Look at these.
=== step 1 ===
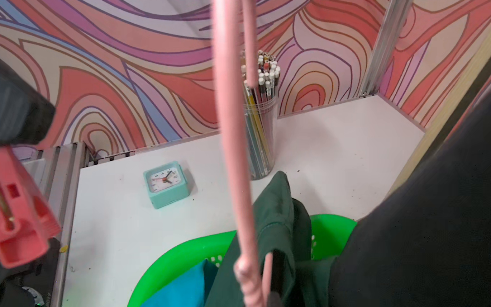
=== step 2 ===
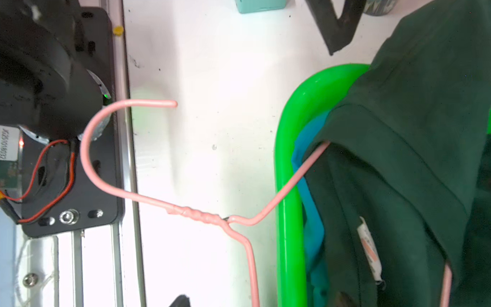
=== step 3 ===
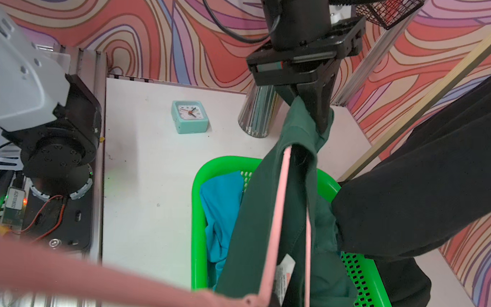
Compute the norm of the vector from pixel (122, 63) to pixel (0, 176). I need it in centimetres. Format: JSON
{"value_cm": 33.3}
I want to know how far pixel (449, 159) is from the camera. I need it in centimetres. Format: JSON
{"value_cm": 18.4}
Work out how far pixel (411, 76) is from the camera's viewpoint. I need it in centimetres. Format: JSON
{"value_cm": 66.7}
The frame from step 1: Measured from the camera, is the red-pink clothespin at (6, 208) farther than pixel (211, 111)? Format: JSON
{"value": false}
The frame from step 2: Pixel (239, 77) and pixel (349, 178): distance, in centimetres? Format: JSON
{"value_cm": 17.2}
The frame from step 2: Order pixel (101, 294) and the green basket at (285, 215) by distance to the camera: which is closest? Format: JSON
{"value": "green basket at (285, 215)"}
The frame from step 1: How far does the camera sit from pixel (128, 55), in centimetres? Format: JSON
{"value_cm": 46.0}
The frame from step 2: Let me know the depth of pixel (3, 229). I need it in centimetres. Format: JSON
{"value_cm": 20.5}
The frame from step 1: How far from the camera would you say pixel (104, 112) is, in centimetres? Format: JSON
{"value_cm": 50.8}
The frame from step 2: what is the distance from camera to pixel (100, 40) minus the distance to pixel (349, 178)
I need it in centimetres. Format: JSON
{"value_cm": 11.0}
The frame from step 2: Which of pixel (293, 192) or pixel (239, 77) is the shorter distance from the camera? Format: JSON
{"value": "pixel (293, 192)"}
